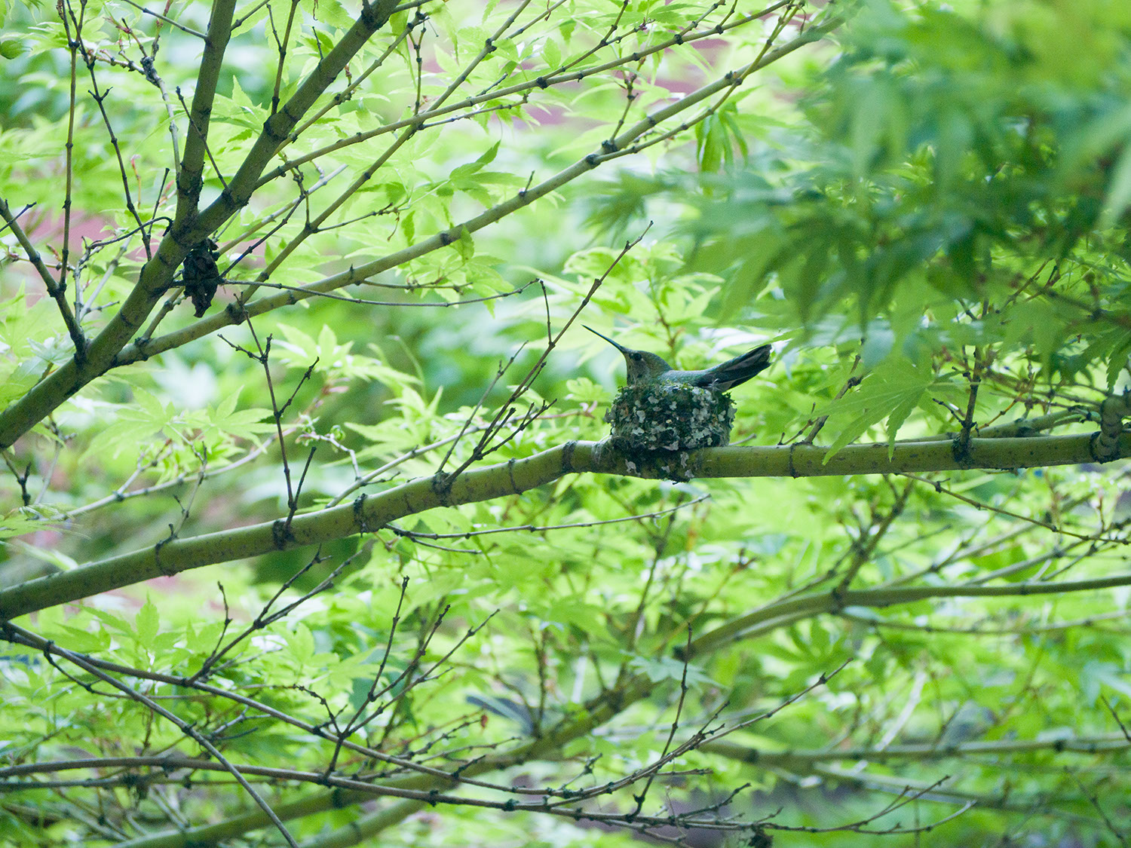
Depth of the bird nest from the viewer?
About 42.4 cm
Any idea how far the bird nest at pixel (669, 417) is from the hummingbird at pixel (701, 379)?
About 3.9 cm
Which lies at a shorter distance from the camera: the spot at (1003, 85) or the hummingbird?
The spot at (1003, 85)
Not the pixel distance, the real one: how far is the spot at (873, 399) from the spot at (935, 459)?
About 3.0 cm
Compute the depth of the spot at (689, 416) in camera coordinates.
About 42.9 cm
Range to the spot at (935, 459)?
About 37.5 cm
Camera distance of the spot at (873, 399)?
About 37.6 cm
